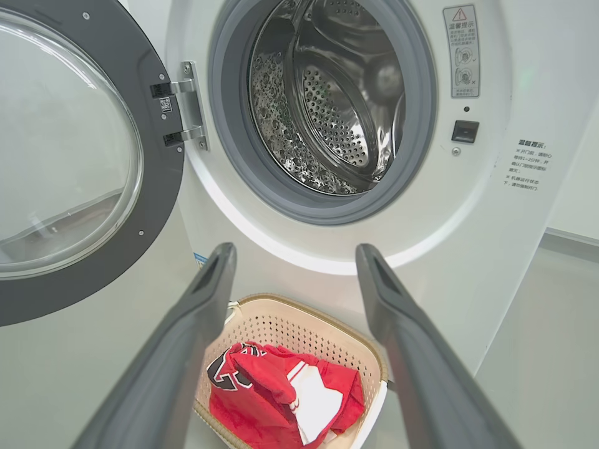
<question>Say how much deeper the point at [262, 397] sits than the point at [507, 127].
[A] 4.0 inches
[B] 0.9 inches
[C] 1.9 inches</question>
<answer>A</answer>
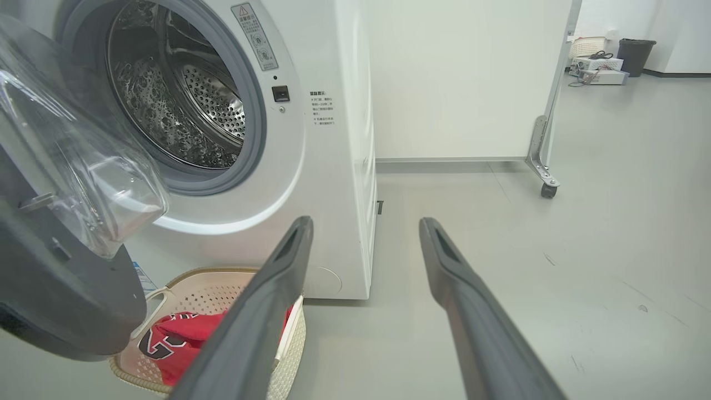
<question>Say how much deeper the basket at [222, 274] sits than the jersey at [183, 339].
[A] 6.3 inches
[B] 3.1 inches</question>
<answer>A</answer>
